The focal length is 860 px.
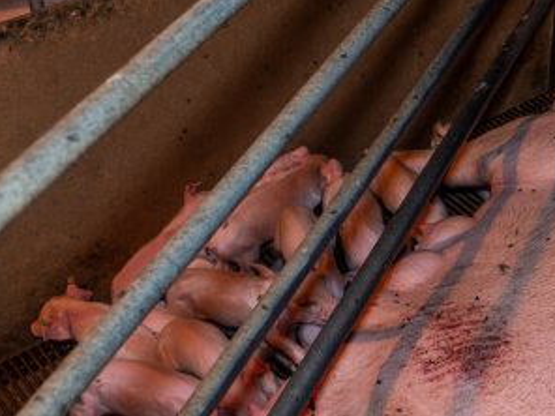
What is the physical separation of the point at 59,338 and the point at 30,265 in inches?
10.0

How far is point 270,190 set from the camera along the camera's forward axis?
2864 millimetres

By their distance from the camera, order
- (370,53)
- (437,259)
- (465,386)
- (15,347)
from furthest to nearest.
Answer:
(370,53) → (15,347) → (437,259) → (465,386)

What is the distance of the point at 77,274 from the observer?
9.58 feet

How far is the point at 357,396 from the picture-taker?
1.98 m

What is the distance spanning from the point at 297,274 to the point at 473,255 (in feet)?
2.09

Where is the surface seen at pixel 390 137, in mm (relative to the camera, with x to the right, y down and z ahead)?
(278, -172, 2080)

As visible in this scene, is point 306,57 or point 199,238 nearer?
point 199,238

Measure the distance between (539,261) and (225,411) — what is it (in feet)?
2.95

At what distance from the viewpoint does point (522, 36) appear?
9.37ft

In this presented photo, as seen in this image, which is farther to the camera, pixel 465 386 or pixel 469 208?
pixel 469 208

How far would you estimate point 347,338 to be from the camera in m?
2.14

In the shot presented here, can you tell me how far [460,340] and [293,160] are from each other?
4.09ft

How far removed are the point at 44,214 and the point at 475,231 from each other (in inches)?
51.3

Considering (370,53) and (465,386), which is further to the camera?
(370,53)

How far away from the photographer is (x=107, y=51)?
261 centimetres

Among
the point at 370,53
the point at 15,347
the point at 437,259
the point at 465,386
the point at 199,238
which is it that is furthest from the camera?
the point at 370,53

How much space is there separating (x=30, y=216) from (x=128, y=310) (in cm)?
160

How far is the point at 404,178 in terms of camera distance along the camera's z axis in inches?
112

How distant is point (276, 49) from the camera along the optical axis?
10.1 ft

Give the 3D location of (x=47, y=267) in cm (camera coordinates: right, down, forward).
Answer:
(-71, 19, 283)

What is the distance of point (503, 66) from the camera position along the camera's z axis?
2.74 m

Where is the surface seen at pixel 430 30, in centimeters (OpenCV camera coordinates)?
(63, -74, 352)
